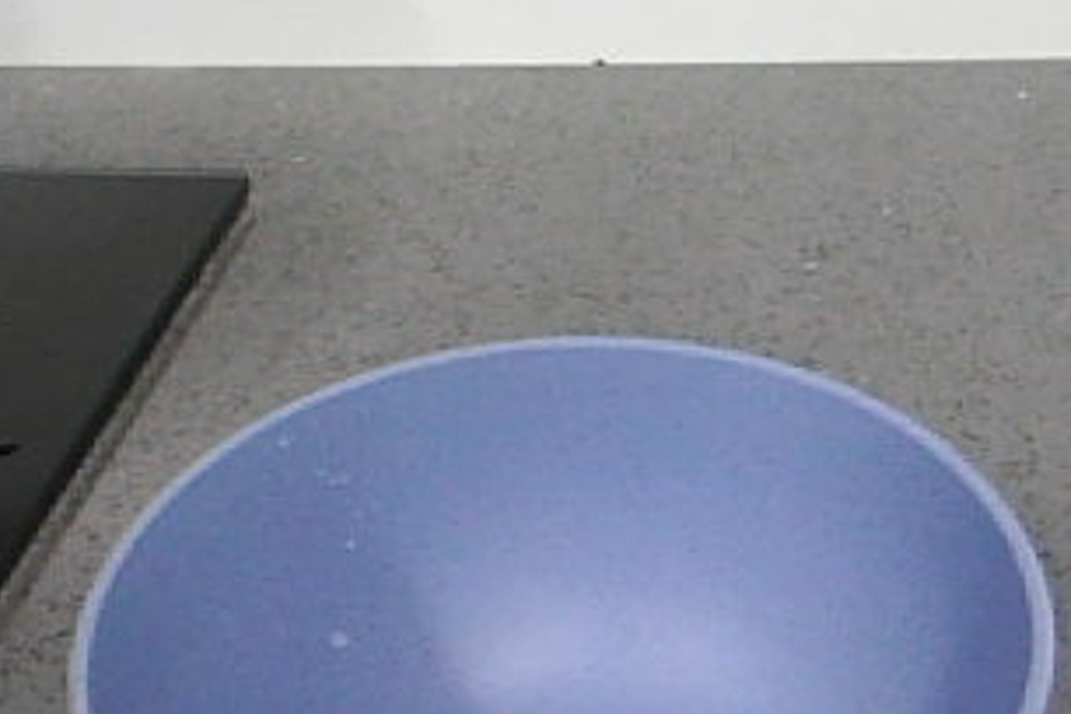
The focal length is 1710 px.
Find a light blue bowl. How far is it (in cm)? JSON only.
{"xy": [680, 565], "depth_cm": 33.5}
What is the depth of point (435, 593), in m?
0.336
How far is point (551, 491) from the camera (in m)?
0.335
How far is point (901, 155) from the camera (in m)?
0.548
